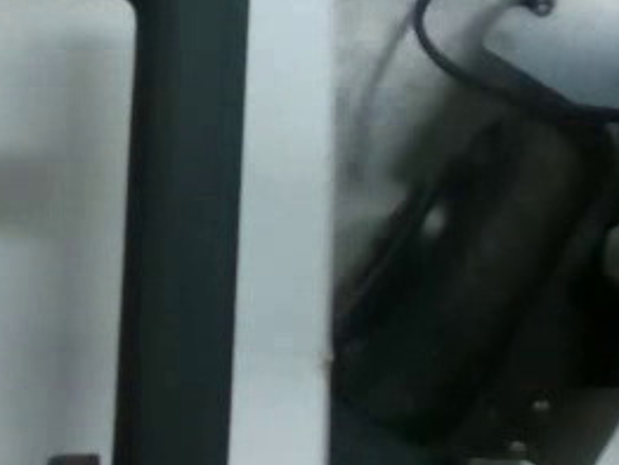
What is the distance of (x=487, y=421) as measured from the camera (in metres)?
1.029

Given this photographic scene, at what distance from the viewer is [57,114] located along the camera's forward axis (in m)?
0.306

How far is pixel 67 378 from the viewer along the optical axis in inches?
11.83

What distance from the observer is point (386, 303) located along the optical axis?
1033mm

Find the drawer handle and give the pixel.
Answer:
(185, 192)

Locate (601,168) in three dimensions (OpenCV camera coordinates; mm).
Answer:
(206, -45, 1042)

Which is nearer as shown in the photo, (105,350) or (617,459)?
(105,350)

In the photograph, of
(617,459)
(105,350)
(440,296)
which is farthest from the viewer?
(440,296)

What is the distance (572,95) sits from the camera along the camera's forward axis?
1084mm

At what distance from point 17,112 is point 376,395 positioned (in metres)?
0.720

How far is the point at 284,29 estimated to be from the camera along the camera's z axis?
1.076 feet

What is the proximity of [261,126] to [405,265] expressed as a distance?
0.724m

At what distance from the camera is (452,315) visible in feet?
3.312

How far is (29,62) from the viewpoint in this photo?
30.6 cm

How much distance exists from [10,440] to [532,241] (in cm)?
75.7

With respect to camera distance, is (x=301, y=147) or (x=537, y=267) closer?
(x=301, y=147)

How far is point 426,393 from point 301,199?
69.3 centimetres

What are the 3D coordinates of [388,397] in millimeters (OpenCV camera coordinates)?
(55, 115, 1001)
